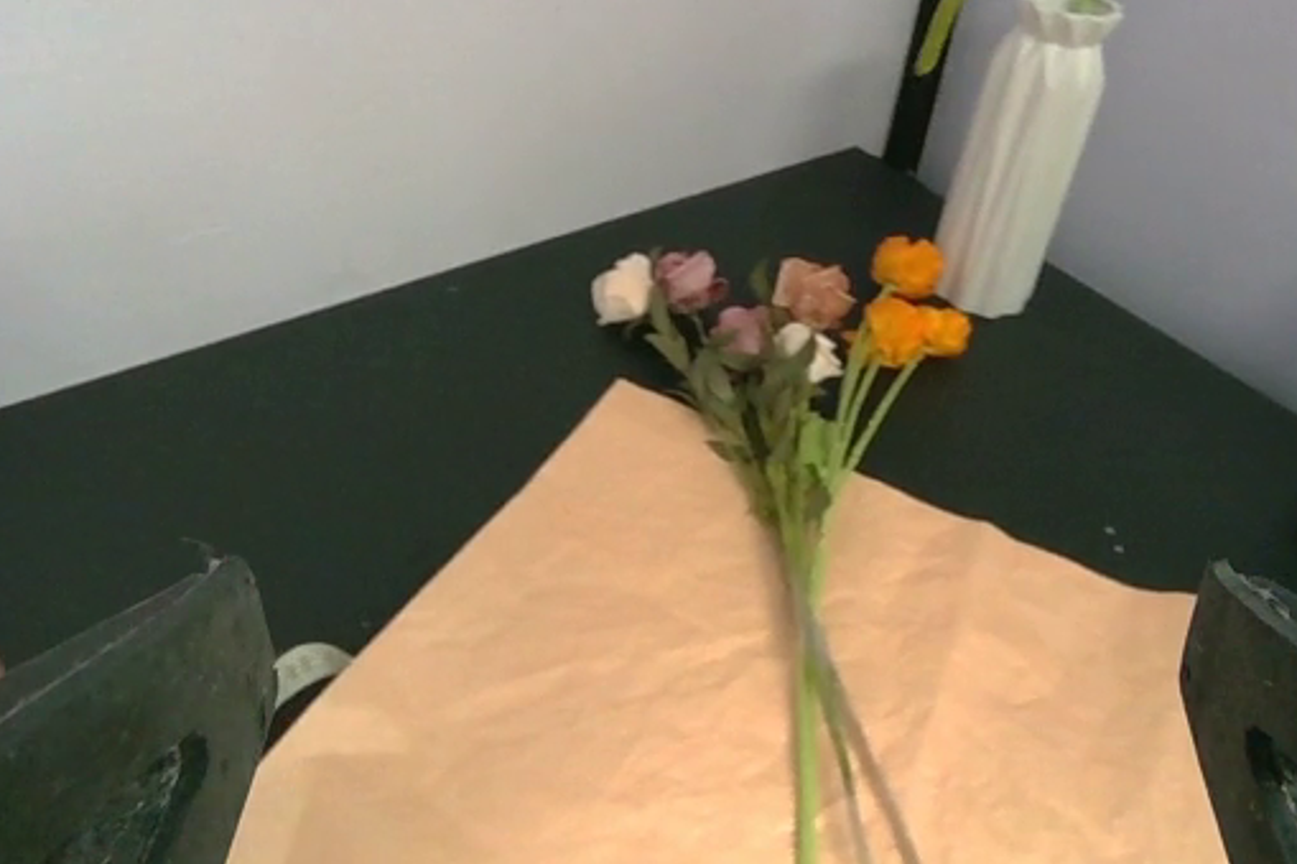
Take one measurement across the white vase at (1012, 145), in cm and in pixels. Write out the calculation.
True size ≈ 7.8 cm
Opposite edges: (970, 131), (1076, 167)
Size in the image = √((1076 - 970)² + (167 - 131)²) = 112 px
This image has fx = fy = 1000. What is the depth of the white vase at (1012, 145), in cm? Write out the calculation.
Depth = focal length · true size / size in the image = 1000 · 7.8 / 112 = 69.6 cm
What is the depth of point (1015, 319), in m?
0.769
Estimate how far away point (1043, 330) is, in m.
0.761
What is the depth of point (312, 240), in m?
0.653
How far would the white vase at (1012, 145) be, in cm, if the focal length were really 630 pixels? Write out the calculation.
Depth = focal length · true size / size in the image = 630 · 7.8 / 112 = 43.9 cm
